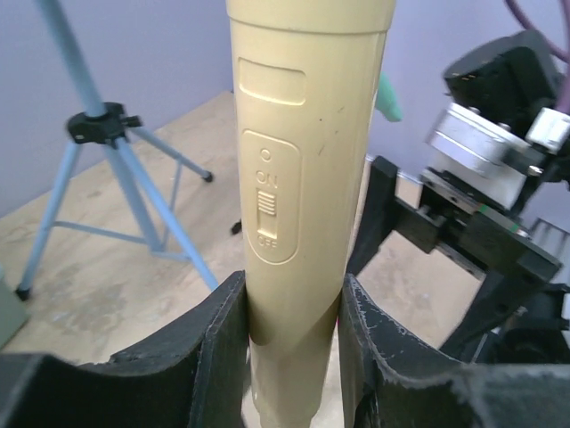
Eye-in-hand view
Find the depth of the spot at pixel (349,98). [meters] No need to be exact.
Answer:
0.08 meters
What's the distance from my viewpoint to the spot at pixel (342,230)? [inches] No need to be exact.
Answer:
4 inches
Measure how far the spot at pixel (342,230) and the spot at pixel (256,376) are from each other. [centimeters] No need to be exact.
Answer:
8 centimeters
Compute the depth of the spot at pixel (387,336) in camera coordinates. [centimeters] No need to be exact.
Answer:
8 centimeters
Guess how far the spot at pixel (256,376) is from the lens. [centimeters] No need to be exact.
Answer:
15 centimeters
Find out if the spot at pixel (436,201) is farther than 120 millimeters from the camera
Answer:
Yes
